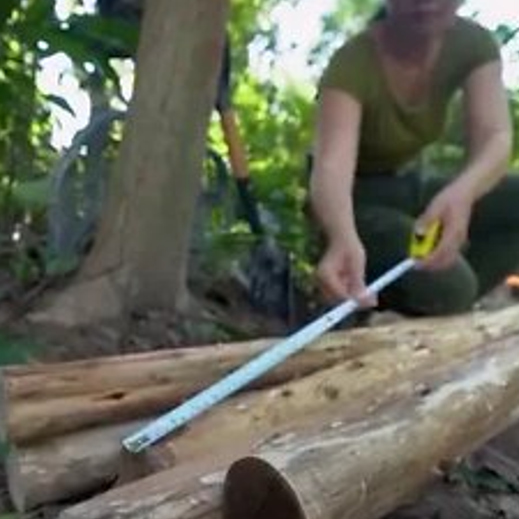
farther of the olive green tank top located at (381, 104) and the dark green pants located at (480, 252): dark green pants
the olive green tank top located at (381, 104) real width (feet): 1.1
